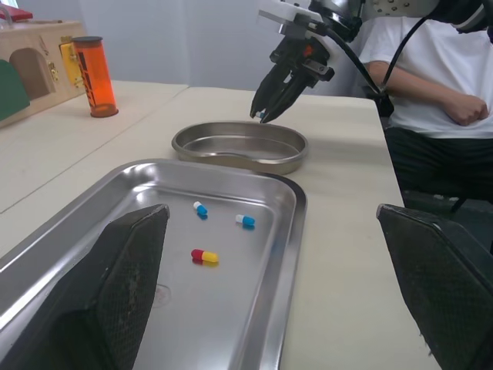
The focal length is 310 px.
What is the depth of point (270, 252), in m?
0.247
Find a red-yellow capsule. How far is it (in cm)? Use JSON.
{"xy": [199, 254], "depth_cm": 24.7}
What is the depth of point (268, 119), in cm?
37.4
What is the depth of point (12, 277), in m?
0.211
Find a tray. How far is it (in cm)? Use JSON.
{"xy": [256, 146], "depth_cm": 42.0}
